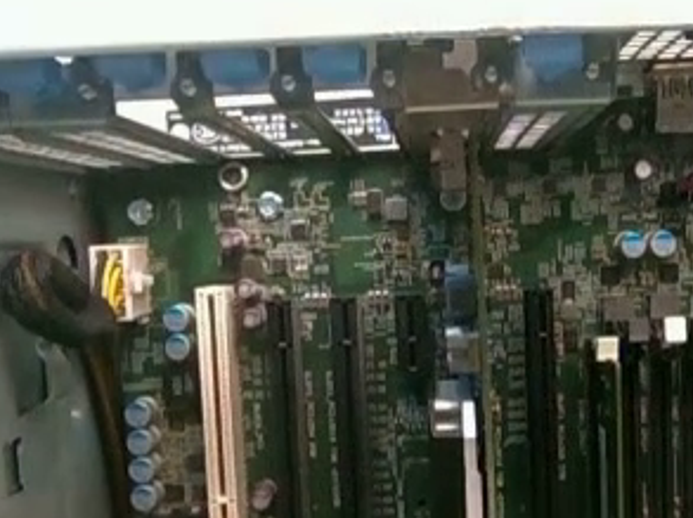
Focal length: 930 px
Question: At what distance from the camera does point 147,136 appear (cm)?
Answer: Approx. 23.5 cm

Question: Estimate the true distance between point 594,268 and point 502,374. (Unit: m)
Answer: Approx. 0.045 m

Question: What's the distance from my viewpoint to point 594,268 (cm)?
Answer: Approx. 29.3 cm

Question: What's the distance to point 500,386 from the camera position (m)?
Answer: Approx. 0.297 m

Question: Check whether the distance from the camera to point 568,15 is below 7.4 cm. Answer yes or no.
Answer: No

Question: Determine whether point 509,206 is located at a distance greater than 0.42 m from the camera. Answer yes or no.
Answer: No

